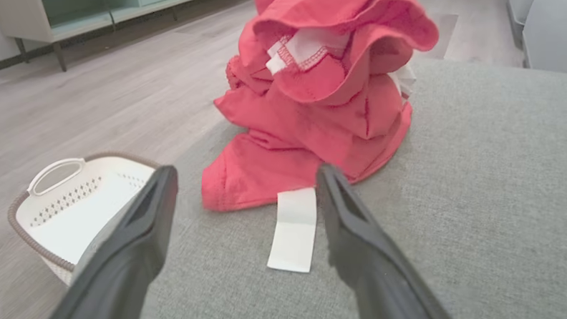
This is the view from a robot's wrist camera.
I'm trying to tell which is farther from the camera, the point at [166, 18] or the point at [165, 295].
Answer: point at [166, 18]
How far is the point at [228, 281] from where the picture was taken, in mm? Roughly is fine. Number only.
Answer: 208
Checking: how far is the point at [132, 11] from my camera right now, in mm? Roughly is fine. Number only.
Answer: 1729
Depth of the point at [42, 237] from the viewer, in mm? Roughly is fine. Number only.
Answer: 578
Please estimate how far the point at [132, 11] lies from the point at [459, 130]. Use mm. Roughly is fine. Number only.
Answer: 1862
